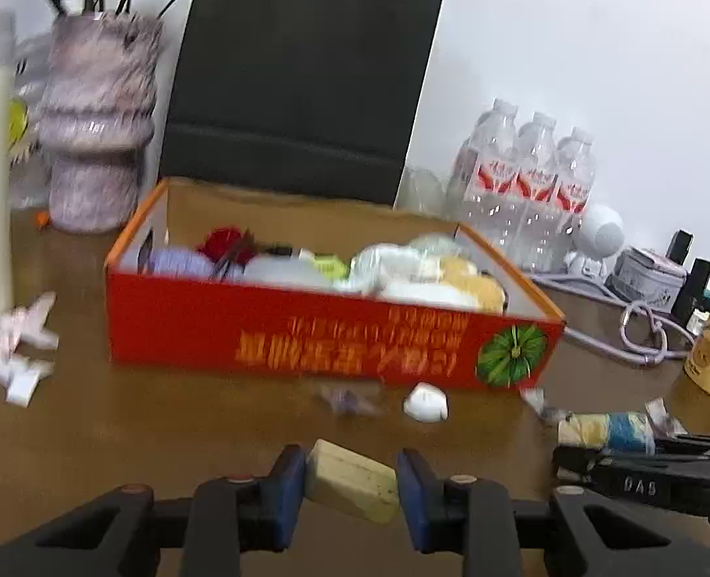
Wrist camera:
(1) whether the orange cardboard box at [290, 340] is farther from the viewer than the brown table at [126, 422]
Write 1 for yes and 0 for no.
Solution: 1
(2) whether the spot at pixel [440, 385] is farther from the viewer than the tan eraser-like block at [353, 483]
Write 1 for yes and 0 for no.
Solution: 1
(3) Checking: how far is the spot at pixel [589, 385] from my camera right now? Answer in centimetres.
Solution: Close to 42.5cm.
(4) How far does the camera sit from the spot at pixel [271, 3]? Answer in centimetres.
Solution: The camera is 43.9cm from the spot at pixel [271, 3].
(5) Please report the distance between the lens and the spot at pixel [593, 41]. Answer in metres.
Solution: I'd say 0.586m.
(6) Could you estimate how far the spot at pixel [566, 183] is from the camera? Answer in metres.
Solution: 0.630m from the camera.
